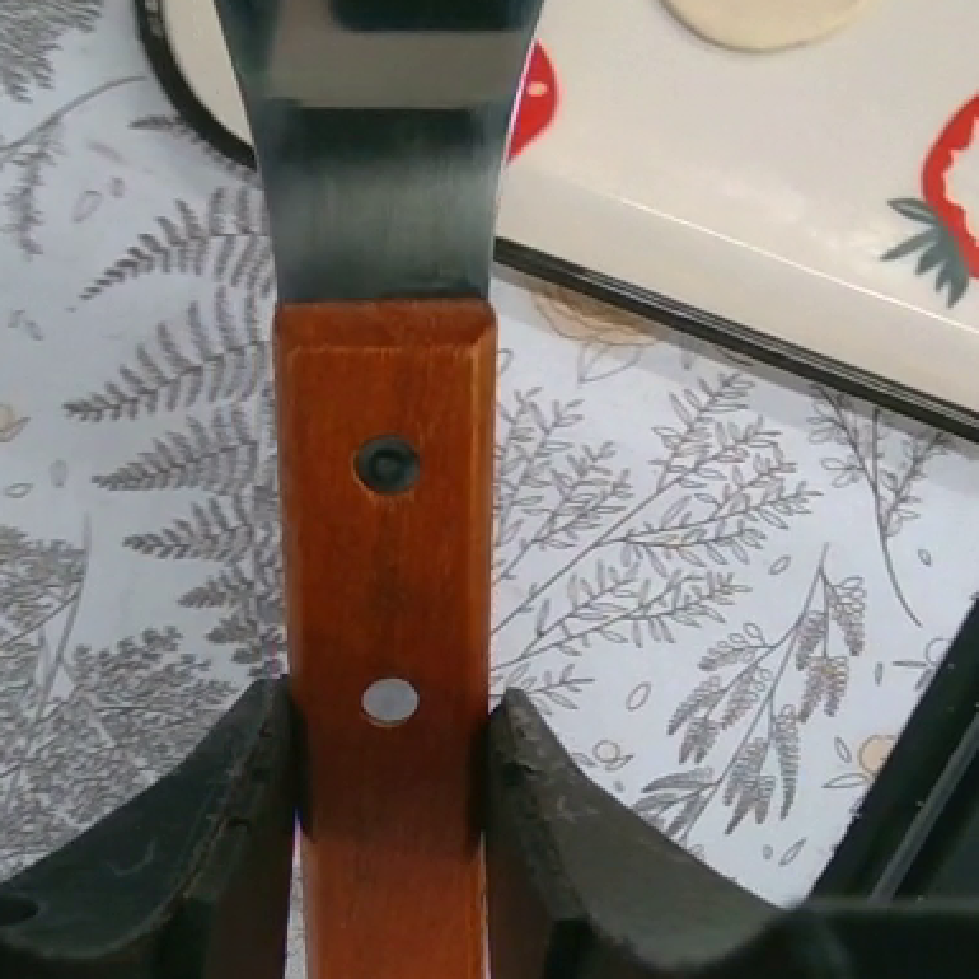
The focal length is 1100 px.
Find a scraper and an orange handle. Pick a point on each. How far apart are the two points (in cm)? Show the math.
Scraper: at (380, 39), depth ≈ 10.0 cm
Orange handle: at (380, 364), depth ≈ 11.1 cm
Gap in the image plane ≈ 2.8 cm
Depth gap = 11.1 − 10.0 = 1.1 cm
Total distance = √(gap in the image plane² + depth gap²) = √(2.8² + 1.1²) = 3.0 cm
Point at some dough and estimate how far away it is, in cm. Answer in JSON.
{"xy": [761, 16], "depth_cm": 24.0}
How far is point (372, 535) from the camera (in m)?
0.120
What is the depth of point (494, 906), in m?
0.114
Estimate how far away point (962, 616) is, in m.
0.263
